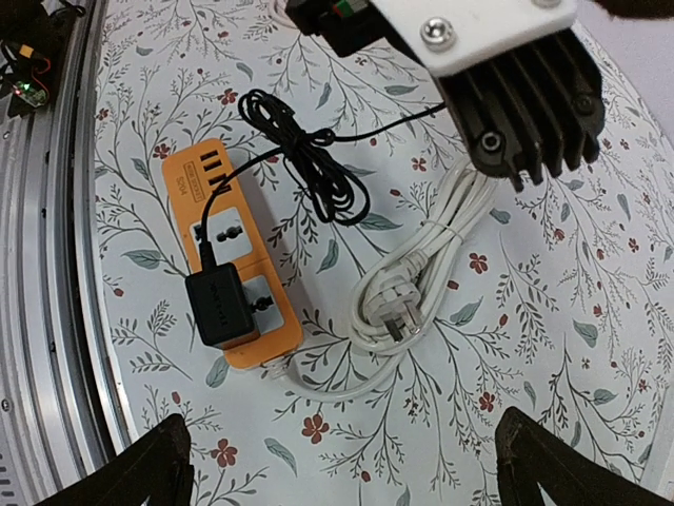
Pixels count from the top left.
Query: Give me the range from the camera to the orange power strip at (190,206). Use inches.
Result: About 8.8 inches
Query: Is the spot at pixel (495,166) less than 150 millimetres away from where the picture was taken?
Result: Yes
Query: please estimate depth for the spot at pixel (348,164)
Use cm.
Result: About 27.9 centimetres
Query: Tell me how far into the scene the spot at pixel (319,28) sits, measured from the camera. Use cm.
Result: About 11.1 centimetres
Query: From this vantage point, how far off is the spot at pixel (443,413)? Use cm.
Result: About 22.3 centimetres
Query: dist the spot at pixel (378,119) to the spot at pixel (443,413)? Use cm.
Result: About 24.0 centimetres
